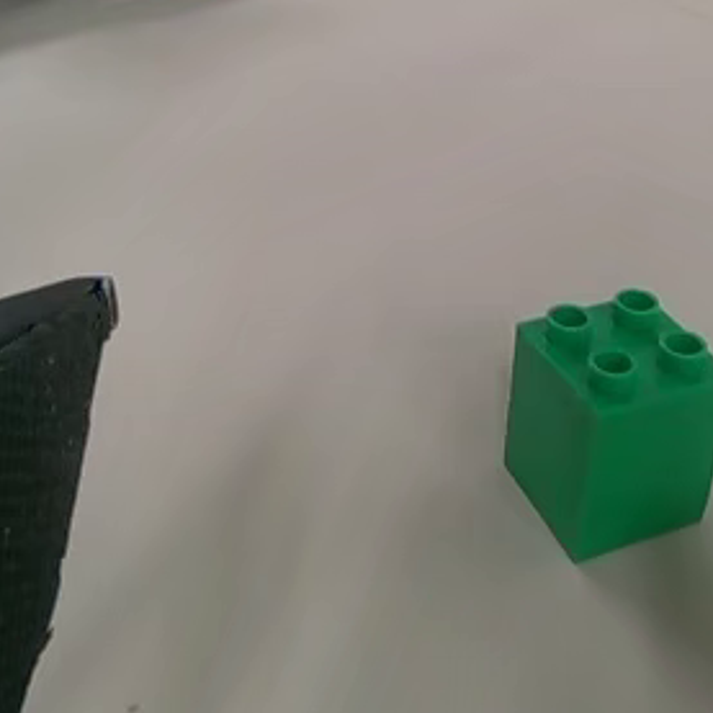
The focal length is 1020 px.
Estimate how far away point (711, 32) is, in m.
0.478
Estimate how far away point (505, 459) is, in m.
0.224
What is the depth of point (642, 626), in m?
0.186
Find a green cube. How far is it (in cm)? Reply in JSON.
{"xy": [619, 407], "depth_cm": 18.5}
